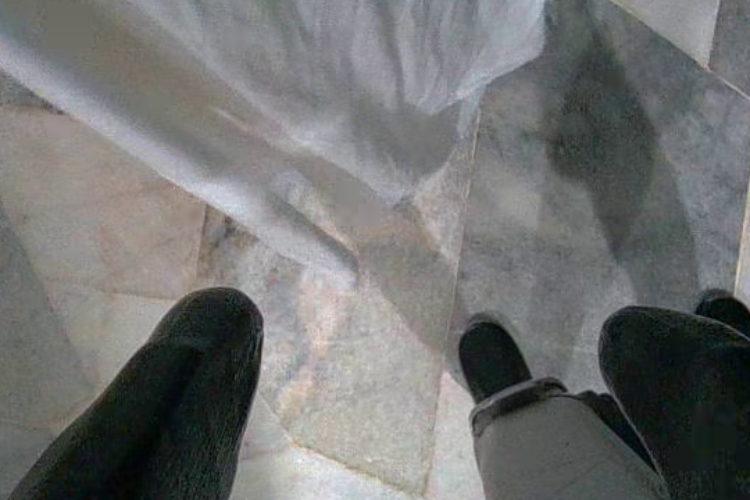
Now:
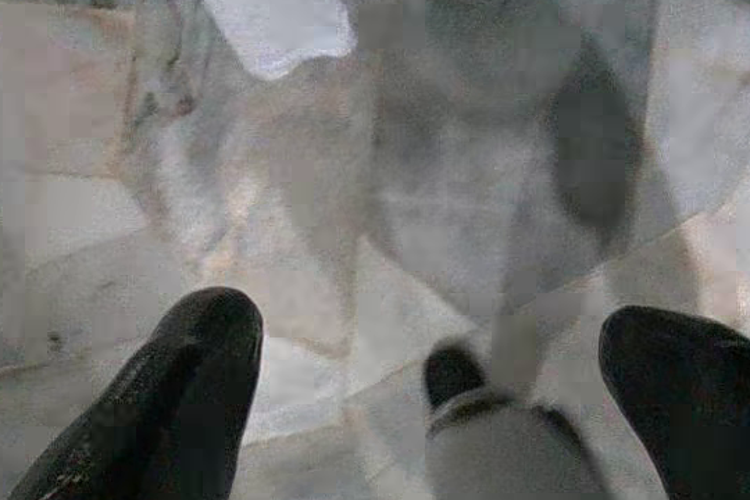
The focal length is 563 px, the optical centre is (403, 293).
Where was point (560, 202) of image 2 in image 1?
hidden
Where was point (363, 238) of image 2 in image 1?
[447, 374]
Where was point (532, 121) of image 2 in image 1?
[622, 262]
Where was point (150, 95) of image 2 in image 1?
[228, 217]
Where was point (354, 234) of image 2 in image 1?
[438, 369]
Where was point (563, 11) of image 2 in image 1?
[656, 150]
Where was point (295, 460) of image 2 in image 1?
out of view
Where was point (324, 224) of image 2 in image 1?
[406, 358]
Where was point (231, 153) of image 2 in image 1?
[312, 282]
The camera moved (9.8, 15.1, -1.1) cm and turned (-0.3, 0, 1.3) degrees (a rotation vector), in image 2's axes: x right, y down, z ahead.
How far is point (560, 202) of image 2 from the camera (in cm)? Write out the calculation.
Same point in image 1: hidden, so can't triangulate
Estimated depth ≈ 63.7 cm
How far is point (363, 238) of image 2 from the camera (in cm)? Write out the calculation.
Same point in image 1: (447, 374)
Lens distortion: small
With the camera's turn undone = (447, 374) rotated by (0.3, 0, -1.3) degrees = (449, 370)
Parallax in y = 370 - 238 = 132 px
Pixels from centre = 370 - 293 = 77 px
Depth = (focal length · move down - pixels from centre · move ahead) / parallax = (563 · 15.1 - 77 · (-1.1)) / 132 = (8501.3 - (-84.7)) / 132 = 8586 / 132 = 65.0 cm
